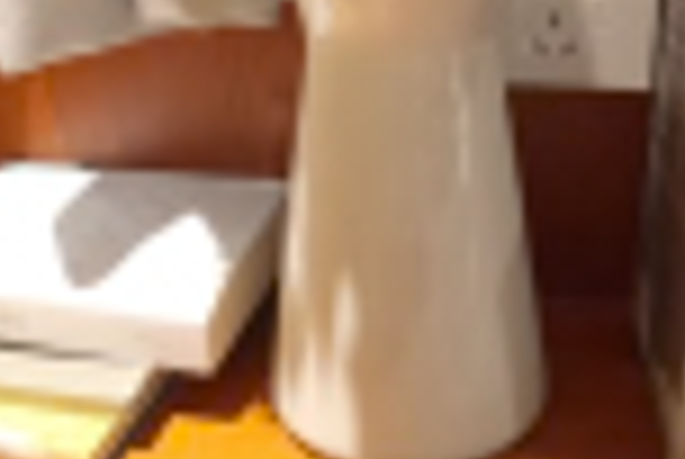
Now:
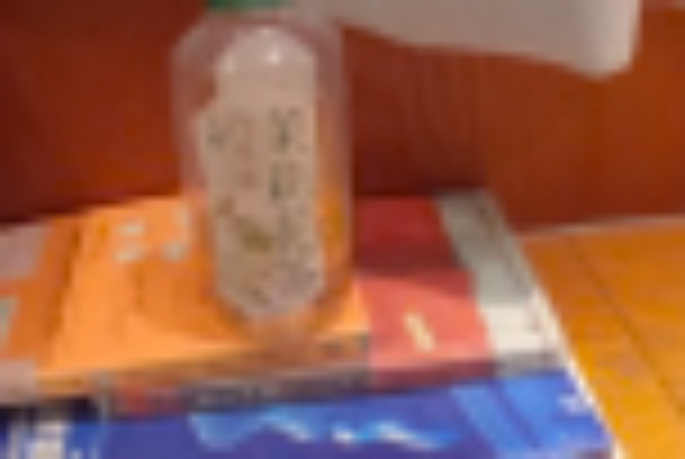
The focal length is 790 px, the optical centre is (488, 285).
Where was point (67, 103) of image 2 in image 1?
out of view
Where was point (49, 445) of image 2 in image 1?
out of view
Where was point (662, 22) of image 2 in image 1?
out of view
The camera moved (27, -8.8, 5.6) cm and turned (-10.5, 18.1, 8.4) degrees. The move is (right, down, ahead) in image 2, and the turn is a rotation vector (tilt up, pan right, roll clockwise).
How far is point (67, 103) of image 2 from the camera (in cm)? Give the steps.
In image 1: out of view, so can't triangulate
Depth ≈ 38.5 cm
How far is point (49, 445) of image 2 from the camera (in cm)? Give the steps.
In image 1: out of view, so can't triangulate
Depth ≈ 31.0 cm
